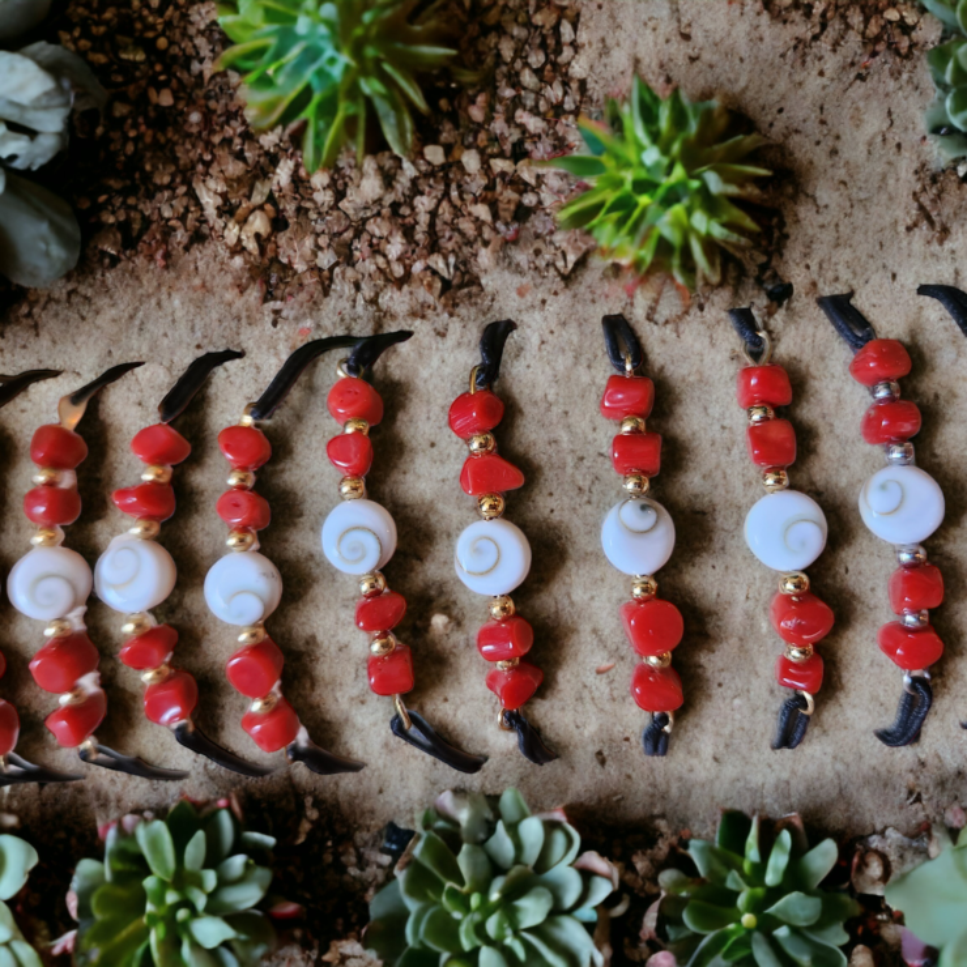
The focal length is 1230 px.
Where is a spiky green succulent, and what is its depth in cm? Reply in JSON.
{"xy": [665, 184], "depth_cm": 16.2}
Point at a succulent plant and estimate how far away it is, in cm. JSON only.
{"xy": [490, 889], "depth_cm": 16.7}
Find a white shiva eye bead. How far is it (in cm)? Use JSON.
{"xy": [49, 583], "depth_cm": 17.8}
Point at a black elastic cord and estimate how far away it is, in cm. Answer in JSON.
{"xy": [847, 319], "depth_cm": 17.2}
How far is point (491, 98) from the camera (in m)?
0.176
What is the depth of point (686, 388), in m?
0.176
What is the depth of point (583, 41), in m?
0.175
